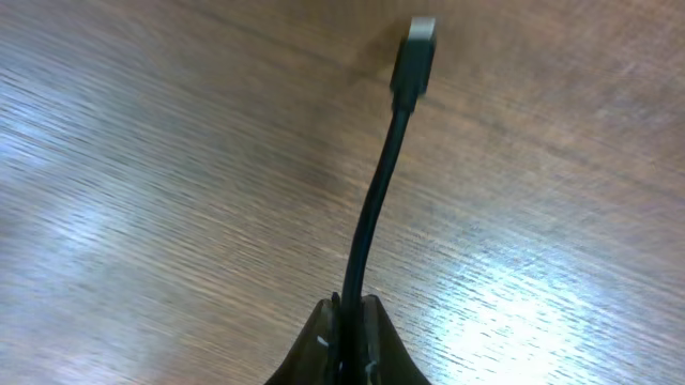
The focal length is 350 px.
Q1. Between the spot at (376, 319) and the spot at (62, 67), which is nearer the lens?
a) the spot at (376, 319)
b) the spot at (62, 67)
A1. a

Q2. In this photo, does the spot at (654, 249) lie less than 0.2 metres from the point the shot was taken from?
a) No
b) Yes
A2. b

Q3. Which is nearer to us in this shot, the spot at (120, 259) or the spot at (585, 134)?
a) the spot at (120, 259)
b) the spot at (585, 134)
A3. b

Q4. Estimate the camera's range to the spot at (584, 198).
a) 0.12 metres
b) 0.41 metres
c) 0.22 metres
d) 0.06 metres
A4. a

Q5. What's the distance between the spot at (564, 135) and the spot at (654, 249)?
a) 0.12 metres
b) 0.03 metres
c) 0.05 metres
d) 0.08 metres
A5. c

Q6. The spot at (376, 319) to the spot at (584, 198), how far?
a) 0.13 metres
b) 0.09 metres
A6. b

